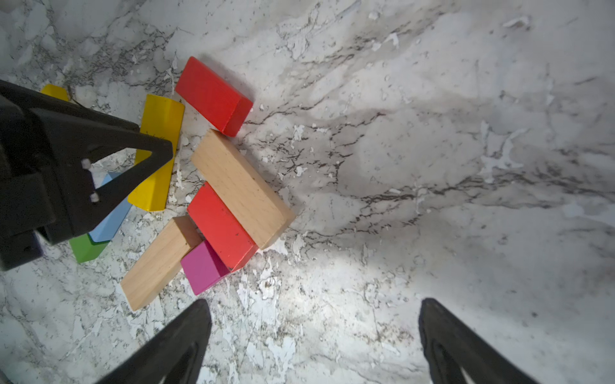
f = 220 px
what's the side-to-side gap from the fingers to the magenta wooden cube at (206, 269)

Left by 79 mm

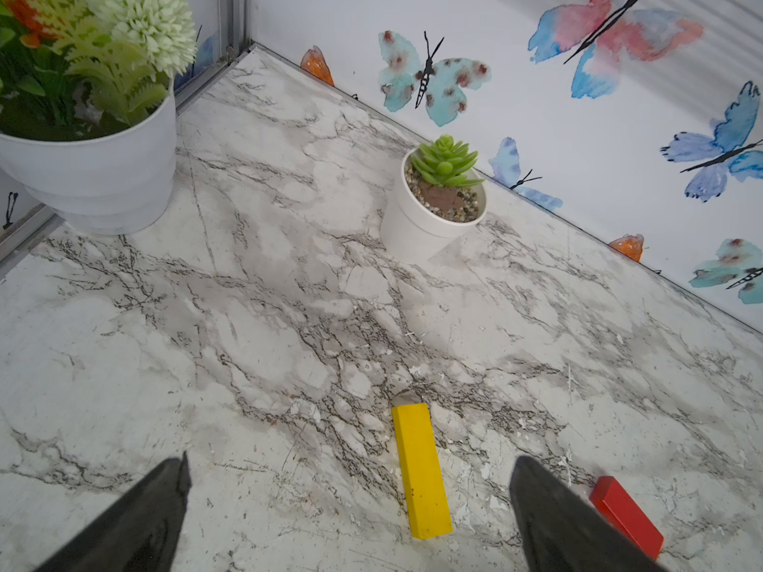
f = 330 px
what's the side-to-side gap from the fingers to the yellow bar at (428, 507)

Right by 67 mm

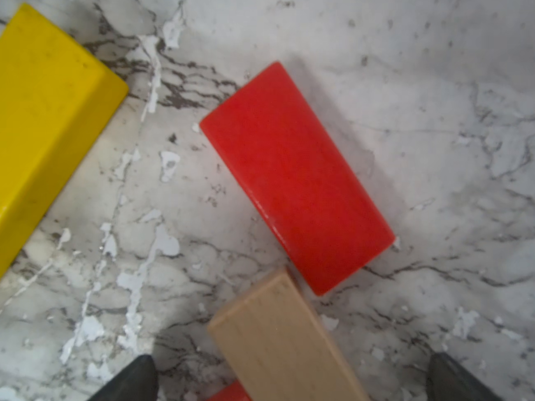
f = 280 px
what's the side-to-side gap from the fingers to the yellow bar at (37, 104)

Left by 73 mm

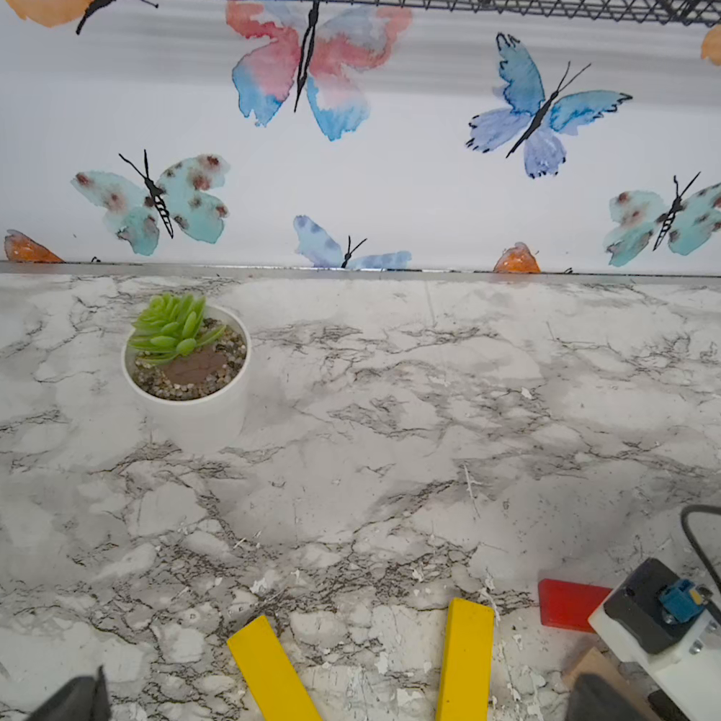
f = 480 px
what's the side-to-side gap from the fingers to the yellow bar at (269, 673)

Left by 37 mm

